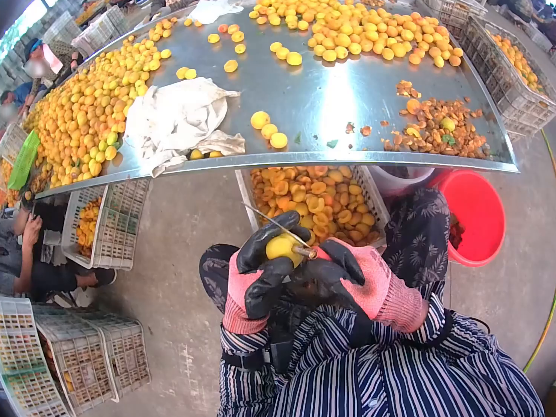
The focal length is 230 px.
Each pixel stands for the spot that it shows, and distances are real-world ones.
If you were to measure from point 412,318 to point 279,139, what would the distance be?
17.22 inches

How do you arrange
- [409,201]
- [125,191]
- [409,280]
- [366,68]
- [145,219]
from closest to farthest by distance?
[409,280]
[409,201]
[366,68]
[125,191]
[145,219]

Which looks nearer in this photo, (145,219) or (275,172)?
(275,172)

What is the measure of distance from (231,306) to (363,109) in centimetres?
53.9

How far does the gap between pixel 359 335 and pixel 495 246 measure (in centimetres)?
62.6

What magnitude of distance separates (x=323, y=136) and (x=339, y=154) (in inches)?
3.65

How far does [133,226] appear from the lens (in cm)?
97.3

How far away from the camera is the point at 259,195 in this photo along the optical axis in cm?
79.5

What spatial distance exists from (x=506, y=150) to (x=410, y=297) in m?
0.65

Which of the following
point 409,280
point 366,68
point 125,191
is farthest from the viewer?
point 125,191

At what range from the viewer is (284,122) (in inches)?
21.96

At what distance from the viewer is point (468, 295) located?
686 mm

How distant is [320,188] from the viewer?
67.4 centimetres

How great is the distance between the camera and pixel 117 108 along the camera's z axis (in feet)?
2.06

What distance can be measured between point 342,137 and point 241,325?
448mm

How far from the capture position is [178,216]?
990 mm

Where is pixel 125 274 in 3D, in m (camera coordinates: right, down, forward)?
(-0.798, 0.326, 0.968)

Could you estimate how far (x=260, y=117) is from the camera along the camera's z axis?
0.52 metres

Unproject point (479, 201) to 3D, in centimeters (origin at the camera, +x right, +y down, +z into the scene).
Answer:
(77.7, -3.8, 64.6)

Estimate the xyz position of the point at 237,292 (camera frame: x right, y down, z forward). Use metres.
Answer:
(-0.049, 0.098, 0.259)

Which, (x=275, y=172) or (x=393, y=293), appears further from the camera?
(x=275, y=172)

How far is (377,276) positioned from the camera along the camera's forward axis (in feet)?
0.70
